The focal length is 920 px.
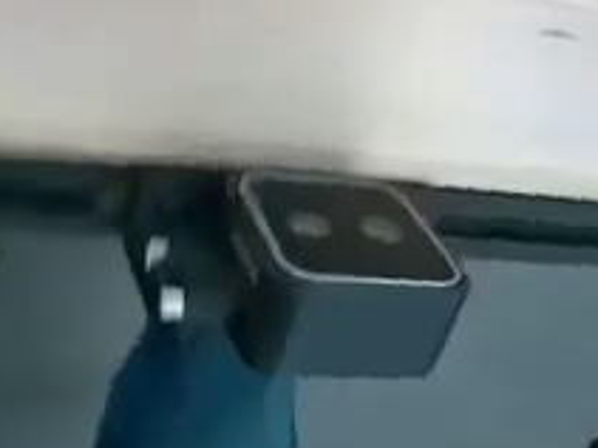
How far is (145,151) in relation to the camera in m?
0.22

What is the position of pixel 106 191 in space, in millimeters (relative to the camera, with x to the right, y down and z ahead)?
(-46, -8, 216)

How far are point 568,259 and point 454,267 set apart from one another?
0.08 meters

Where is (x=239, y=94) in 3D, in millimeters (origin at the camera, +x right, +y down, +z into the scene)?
(-15, -30, 219)

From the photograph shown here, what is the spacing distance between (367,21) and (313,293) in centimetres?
7.2

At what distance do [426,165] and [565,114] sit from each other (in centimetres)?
3.9

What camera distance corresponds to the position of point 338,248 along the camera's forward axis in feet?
0.65

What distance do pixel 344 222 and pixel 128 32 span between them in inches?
2.51

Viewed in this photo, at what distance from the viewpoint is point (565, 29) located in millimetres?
240

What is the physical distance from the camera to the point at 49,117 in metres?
0.21

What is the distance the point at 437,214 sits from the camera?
0.832 ft

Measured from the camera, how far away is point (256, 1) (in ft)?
0.69

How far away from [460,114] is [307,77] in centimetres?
4.3

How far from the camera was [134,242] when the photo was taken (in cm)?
21.3

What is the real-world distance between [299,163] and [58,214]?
61 millimetres

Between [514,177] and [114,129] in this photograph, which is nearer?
[114,129]

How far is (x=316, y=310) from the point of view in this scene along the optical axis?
0.610 feet

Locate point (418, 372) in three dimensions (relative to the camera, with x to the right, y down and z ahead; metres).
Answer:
(0.026, 0.033, 0.204)

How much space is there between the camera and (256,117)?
0.22 m
